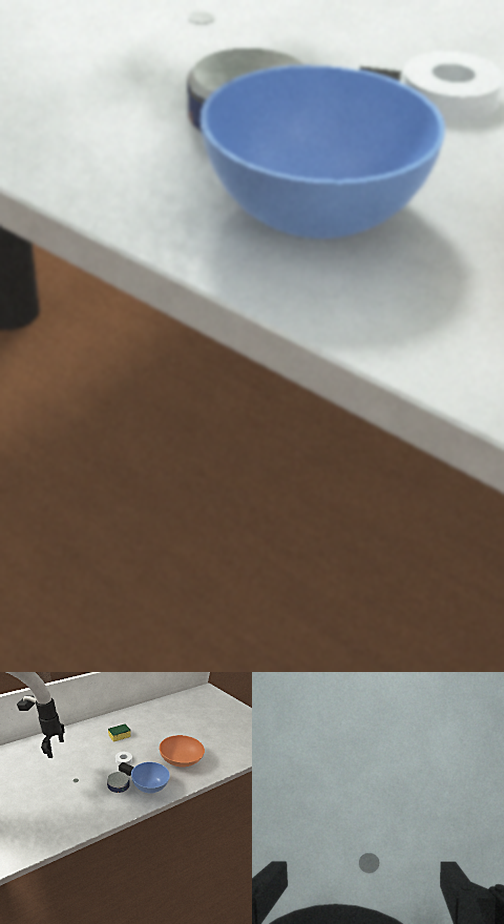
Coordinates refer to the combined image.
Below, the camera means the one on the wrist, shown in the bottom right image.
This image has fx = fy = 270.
<question>Depth reading at the coin?</question>
<answer>I'd estimate 293mm.</answer>
